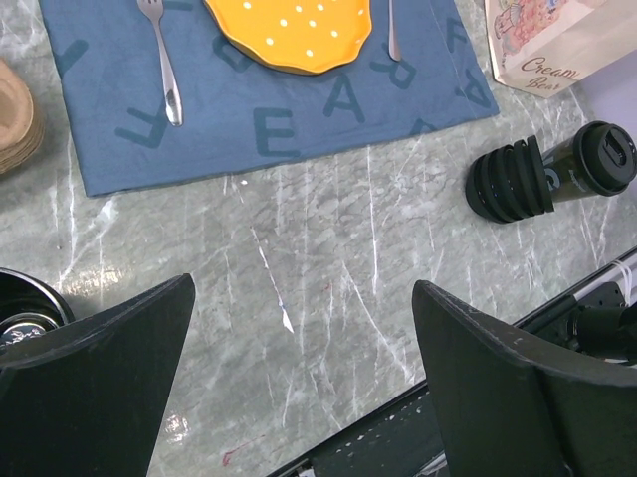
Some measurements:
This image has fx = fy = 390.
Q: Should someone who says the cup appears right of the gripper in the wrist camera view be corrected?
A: yes
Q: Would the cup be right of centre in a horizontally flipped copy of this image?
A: yes
